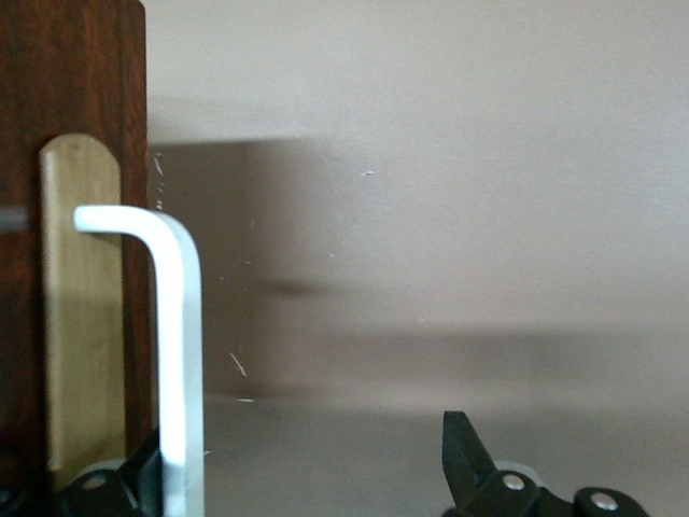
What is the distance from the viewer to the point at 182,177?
0.274m

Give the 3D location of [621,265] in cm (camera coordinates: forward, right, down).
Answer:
(24.1, 16.0, 0.1)

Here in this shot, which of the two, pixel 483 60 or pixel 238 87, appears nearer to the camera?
pixel 483 60

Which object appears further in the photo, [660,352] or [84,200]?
[660,352]

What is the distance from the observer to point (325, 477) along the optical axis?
0.273 metres

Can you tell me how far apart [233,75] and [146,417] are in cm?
21.0

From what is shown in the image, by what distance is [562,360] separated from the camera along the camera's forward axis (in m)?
0.249

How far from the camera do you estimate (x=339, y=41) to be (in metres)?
0.257

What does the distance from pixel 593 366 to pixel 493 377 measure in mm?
58

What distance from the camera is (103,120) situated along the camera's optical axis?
0.139m

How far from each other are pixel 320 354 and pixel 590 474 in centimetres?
18.0

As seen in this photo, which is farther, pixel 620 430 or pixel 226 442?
pixel 226 442

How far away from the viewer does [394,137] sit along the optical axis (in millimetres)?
255

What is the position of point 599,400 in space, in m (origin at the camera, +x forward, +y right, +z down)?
(0.247, 0.150, 0.082)

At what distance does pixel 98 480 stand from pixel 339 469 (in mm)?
193

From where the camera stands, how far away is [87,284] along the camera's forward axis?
0.417 ft

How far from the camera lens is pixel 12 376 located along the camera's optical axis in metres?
0.111

